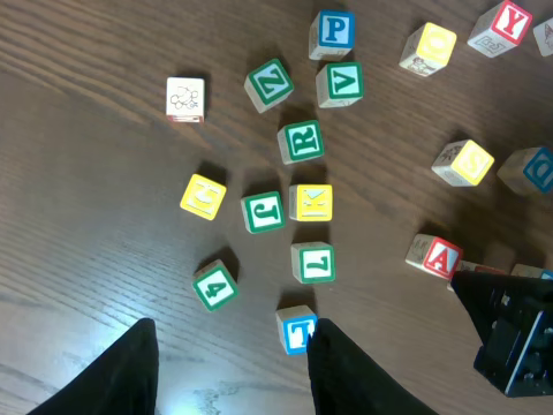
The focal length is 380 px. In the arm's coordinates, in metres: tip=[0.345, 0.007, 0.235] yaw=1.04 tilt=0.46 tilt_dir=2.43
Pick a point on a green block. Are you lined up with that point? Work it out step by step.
Green block: pixel (263, 209)
Spot straight below the gripper: (204, 244)
Gap right in the picture ≈ 0.047 m
Gap up in the picture ≈ 0.032 m
Picture right, in the arm's axes = (cos(yaw), sin(yaw)) = (cos(1.04), sin(1.04)) = (0.506, 0.862)
Picture up, in the arm's axes = (-sin(yaw), cos(yaw)) = (-0.862, 0.506)
Move = gap right × picture right + gap up × picture up = 0.047 × (0.506, 0.862) + 0.032 × (-0.862, 0.506) = (-0.004, 0.057) m
New position = tip + move = (0.345, 0.007) + (-0.004, 0.057) = (0.341, 0.064) m
Distance to move = √((-0.004)² + 0.057²) = 0.057 m
Lined up (within 0.02 m)? 0.057 ≥ 0.02, so no
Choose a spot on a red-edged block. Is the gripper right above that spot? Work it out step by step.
Red-edged block: pixel (444, 253)
Spot straight below the gripper: (204, 244)
Gap right in the picture ≈ 0.206 m
Gap up in the picture ≈ -0.004 m
Picture right, in the arm's axes = (cos(yaw), sin(yaw)) = (cos(1.04), sin(1.04)) = (0.506, 0.862)
Picture up, in the arm's axes = (-sin(yaw), cos(yaw)) = (-0.862, 0.506)
Move = gap right × picture right + gap up × picture up = 0.206 × (0.506, 0.862) + (-0.004) × (-0.862, 0.506) = (0.108, 0.176) m
New position = tip + move = (0.345, 0.007) + (0.108, 0.176) = (0.453, 0.183) m
Distance to move = √(0.108² + 0.176²) = 0.206 m
Lined up (within 0.02 m)? 0.206 ≥ 0.02, so no
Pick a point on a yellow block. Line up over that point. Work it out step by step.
Yellow block: pixel (437, 45)
Spot straight below the gripper: (204, 244)
Gap right in the picture ≈ 0.195 m
Gap up in the picture ≈ 0.174 m
Picture right, in the arm's axes = (cos(yaw), sin(yaw)) = (cos(1.04), sin(1.04)) = (0.506, 0.862)
Picture up, in the arm's axes = (-sin(yaw), cos(yaw)) = (-0.862, 0.506)
Move = gap right × picture right + gap up × picture up = 0.195 × (0.506, 0.862) + 0.174 × (-0.862, 0.506) = (-0.051, 0.256) m
New position = tip + move = (0.345, 0.007) + (-0.051, 0.256) = (0.294, 0.263) m
Distance to move = √((-0.051)² + 0.256²) = 0.261 m
Already lined up (within 0.02 m)? 0.261 ≥ 0.02, so no
